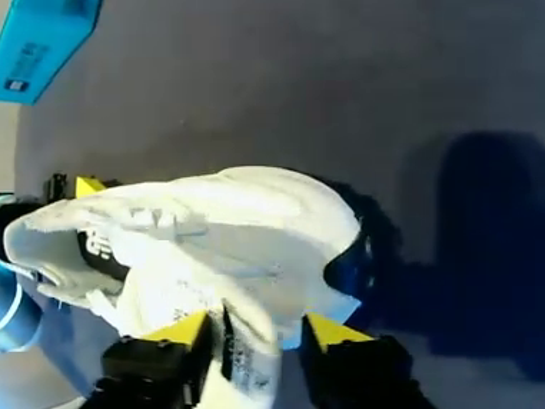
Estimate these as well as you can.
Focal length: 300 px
Q: From where this photo was taken, how far away is the spot at [133, 153]?
A: Around 0.268 m.
Q: Tell me how far into the scene the spot at [271, 27] sits, measured from the camera.
A: Around 0.185 m.
Q: Which sits further from the lens, the spot at [155, 371] or the spot at [263, 250]?
A: The spot at [263, 250].
Q: From the camera's point of view, is the spot at [431, 281] more than 0.07 m away? (Y/N)
A: Y.
Q: Which is further into the scene, the spot at [186, 205] or the spot at [162, 9]?
A: The spot at [162, 9].
Q: How far apart are the spot at [186, 205] and the spot at [162, 9] in real space, point to point?
A: Around 0.237 m.
Q: If I drew a straight line from the spot at [263, 250] to the spot at [271, 27], how long would it be?
A: Around 0.153 m.
